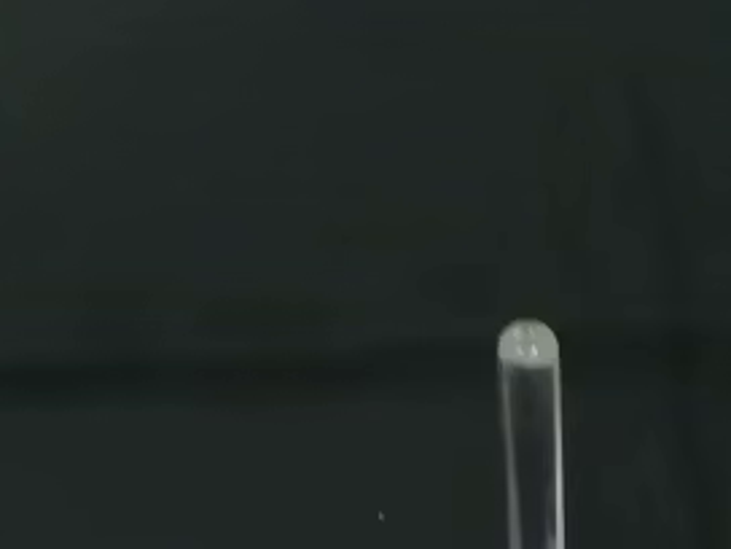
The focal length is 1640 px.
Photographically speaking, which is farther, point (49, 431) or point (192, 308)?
point (192, 308)

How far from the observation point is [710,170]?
0.631 metres

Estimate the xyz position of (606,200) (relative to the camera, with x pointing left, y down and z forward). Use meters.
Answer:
(-0.091, -0.028, 0.623)

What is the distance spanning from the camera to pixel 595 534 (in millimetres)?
499

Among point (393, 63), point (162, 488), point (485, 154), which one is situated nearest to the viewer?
point (162, 488)

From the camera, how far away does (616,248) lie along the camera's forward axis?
60.1 cm

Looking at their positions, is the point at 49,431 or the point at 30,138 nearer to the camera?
the point at 49,431

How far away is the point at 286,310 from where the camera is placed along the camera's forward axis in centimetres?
58.8

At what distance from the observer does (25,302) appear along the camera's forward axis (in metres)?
0.601

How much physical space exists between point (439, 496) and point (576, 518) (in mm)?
44

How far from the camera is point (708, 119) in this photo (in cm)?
65.6

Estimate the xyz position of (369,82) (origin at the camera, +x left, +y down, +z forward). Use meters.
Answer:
(-0.002, -0.080, 0.694)

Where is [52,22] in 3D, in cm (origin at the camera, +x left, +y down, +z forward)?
(14.0, -11.2, 74.8)

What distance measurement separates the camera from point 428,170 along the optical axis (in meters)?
0.645

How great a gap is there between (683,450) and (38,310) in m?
0.237

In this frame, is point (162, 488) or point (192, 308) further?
point (192, 308)

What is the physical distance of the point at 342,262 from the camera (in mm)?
607

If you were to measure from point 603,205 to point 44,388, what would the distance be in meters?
0.218

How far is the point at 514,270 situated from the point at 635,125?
0.326 ft

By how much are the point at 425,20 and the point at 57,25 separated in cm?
16.5

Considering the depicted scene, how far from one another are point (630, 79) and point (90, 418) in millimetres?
271

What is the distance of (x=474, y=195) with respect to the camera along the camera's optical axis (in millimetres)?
631

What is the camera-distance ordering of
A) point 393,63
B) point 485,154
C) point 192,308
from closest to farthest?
point 192,308
point 485,154
point 393,63
